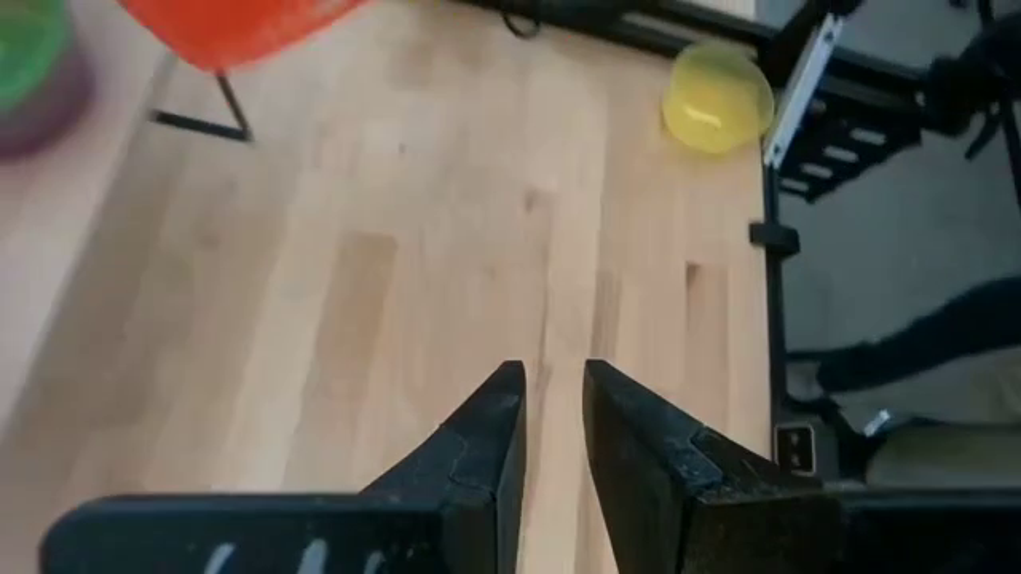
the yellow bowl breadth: 12 cm
